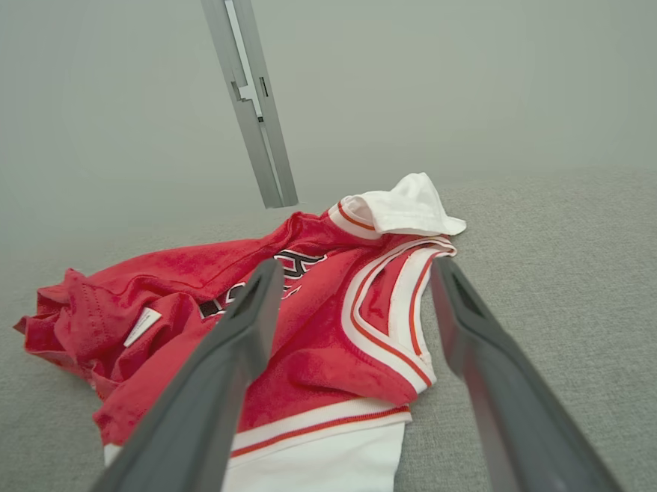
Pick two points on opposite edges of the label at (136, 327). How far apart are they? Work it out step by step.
Actual size ≈ 2.4 cm
Opposite edges: (126, 338), (154, 310)
Size in pixels = sqrt((154 - 126)^2 + (338 - 310)^2) = 40 px
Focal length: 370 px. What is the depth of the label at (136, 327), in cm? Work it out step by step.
Distance = focal length * actual size / size in pixels = 370 * 2.4 / 40 = 22.2 cm
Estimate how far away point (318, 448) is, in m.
0.195
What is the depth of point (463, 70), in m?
0.662
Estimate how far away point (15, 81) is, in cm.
69.1
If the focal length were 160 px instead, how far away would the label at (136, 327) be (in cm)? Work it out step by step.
Distance = focal length * actual size / size in pixels = 160 * 2.4 / 40 = 9.6 cm
